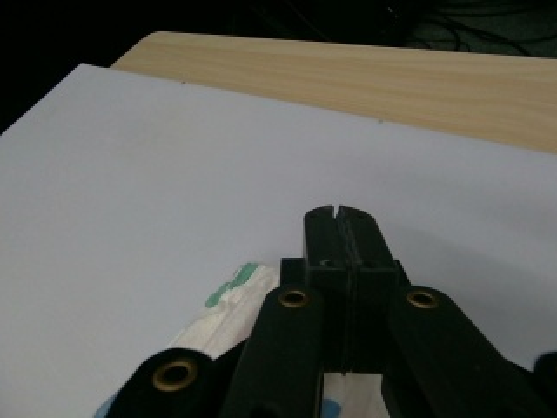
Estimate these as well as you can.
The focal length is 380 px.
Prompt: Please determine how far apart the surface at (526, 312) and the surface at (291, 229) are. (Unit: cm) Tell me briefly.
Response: 11.3 cm or so.

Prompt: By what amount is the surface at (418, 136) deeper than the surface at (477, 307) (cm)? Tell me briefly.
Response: Roughly 6.2 cm farther from the camera.

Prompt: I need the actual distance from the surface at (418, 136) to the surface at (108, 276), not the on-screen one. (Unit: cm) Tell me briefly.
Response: Straight line: 20.1 cm.

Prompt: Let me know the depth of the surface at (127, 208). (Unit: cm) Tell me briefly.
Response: 27.0 cm, roughly.

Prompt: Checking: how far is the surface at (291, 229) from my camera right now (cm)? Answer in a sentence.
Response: Its depth is about 20.5 cm.

